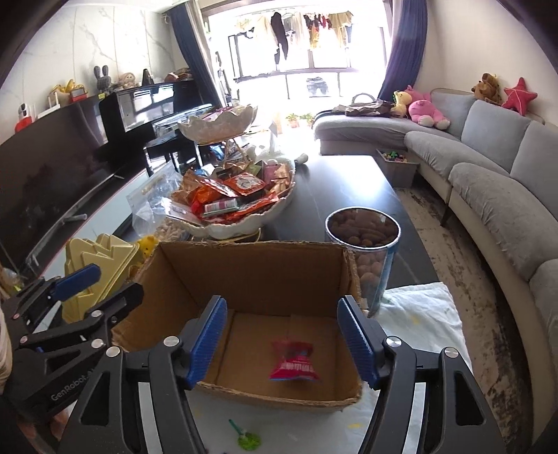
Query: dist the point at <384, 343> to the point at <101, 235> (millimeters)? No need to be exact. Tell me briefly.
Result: roughly 440mm
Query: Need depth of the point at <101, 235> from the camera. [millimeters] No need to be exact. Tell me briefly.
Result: Depth: 295mm.
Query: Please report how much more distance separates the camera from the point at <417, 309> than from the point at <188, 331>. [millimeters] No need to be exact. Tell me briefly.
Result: 193mm more distance.
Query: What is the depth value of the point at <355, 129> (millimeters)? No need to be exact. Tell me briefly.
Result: 1450mm, roughly.
